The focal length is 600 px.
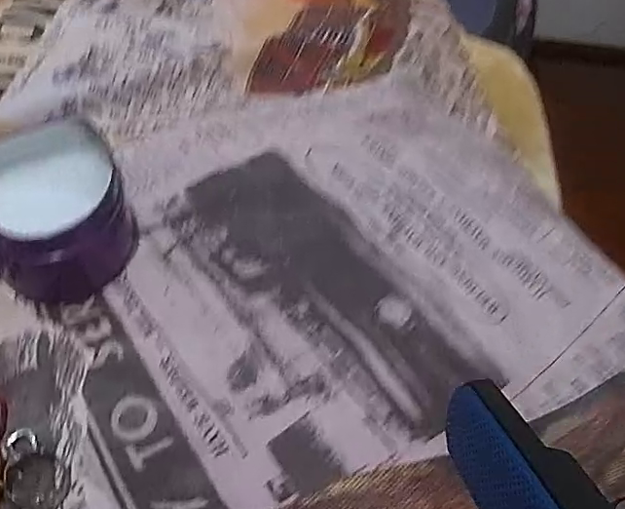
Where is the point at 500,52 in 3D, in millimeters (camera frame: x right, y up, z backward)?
(186, 187, -535)

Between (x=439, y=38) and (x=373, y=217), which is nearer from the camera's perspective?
(x=373, y=217)

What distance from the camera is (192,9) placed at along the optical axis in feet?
1.799

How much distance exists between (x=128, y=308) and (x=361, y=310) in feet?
0.293

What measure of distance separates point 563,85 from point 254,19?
1447mm

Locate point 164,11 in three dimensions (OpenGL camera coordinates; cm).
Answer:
(-13.1, 22.4, -50.9)

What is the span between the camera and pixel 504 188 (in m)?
0.304

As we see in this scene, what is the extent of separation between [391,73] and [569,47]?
5.287ft

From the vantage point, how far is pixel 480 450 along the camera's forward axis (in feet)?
0.351

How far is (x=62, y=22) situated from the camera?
14.97 inches

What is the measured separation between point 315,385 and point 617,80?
1966mm

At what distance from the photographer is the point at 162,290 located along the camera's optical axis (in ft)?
0.761

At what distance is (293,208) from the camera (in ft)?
0.900

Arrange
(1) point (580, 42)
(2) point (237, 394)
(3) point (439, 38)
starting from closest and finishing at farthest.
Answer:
(2) point (237, 394) → (3) point (439, 38) → (1) point (580, 42)

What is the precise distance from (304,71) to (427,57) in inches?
4.58

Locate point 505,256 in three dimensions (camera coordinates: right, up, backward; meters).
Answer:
(0.088, -0.002, -0.262)

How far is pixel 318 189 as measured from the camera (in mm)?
287

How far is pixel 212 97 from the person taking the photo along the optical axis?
1.224ft

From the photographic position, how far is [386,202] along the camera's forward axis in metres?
0.281

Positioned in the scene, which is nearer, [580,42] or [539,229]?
[539,229]

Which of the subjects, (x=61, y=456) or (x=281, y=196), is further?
(x=281, y=196)

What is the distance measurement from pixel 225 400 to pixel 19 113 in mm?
218

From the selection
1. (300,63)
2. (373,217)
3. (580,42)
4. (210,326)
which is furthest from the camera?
(580,42)
